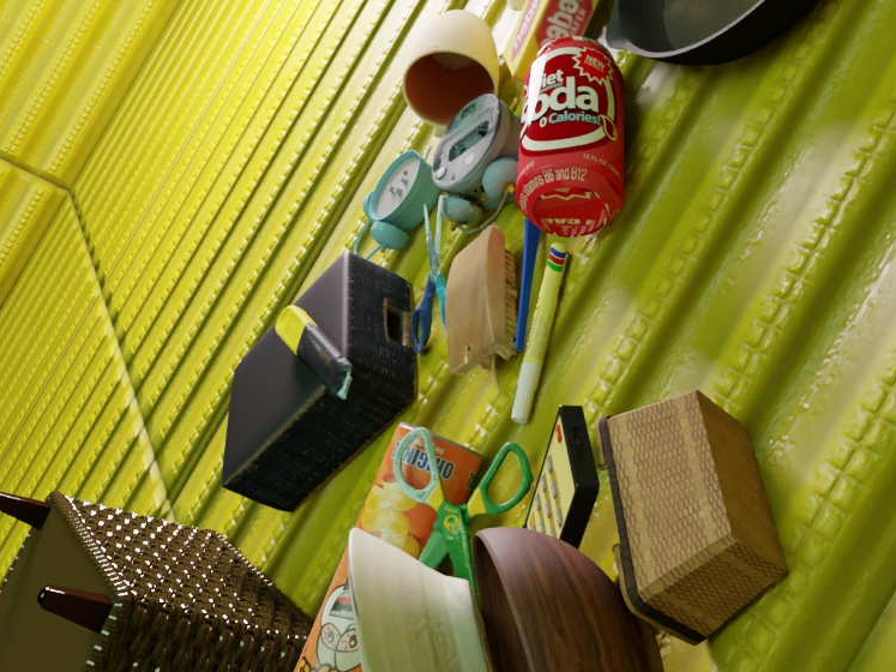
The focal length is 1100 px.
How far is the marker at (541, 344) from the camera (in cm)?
76.4
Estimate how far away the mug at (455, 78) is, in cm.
101.7
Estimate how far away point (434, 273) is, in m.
0.89
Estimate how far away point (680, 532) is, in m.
0.52
